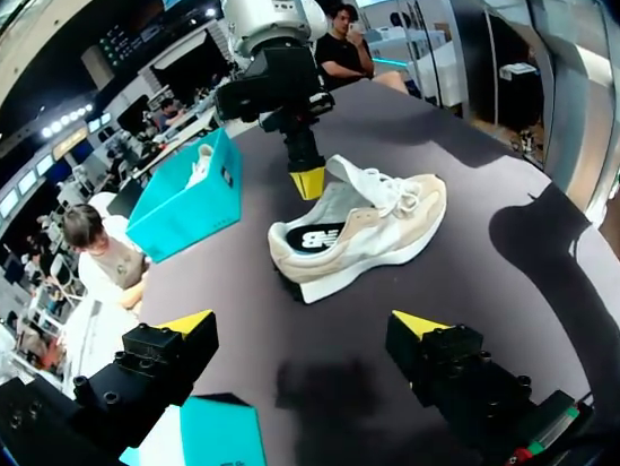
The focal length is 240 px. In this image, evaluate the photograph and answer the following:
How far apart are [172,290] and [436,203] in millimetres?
563

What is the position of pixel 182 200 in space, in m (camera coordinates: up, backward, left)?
(0.070, -0.475, 0.283)

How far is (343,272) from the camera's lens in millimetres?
326

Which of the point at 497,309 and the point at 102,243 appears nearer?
the point at 497,309

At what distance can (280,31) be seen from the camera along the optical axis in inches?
7.30

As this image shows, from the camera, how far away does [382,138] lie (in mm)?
560

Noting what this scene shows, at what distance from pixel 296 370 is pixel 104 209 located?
208.8 cm

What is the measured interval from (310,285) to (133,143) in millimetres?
6299

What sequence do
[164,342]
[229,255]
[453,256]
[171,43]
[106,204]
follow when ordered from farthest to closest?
[171,43]
[106,204]
[229,255]
[453,256]
[164,342]

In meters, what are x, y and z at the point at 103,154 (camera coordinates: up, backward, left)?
(1.855, -3.936, 5.013)

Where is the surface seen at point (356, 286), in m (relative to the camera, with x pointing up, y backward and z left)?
(-0.078, -0.339, -0.068)

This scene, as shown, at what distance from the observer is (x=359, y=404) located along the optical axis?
0.228m

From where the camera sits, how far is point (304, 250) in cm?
30.3

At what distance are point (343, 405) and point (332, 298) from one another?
15.7 centimetres

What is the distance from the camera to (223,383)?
29.9 cm

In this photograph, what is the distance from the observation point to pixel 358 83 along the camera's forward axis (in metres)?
0.943

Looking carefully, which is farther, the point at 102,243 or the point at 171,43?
the point at 171,43

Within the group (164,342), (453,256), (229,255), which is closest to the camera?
(164,342)

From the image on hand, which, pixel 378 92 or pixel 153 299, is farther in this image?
pixel 378 92

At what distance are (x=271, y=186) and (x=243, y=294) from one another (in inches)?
11.83

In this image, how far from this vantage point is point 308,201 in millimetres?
501

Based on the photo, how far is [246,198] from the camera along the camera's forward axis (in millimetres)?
606

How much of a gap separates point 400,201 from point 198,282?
0.423m
